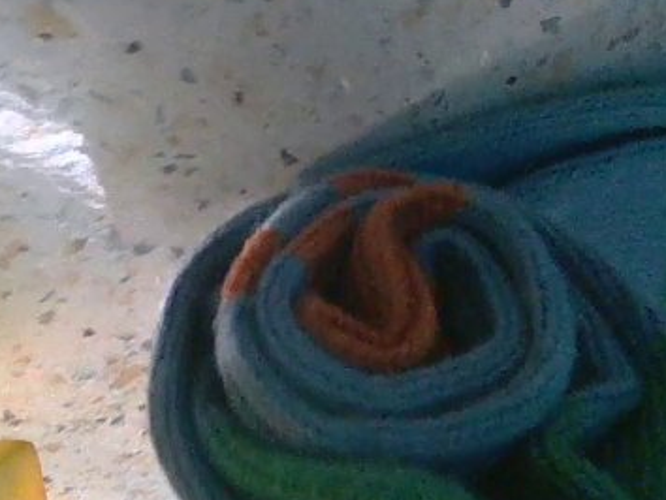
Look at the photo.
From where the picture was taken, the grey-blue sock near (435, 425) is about 2.7 in away.
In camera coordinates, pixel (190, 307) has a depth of 3.3 in.
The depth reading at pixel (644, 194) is 4.4 in.
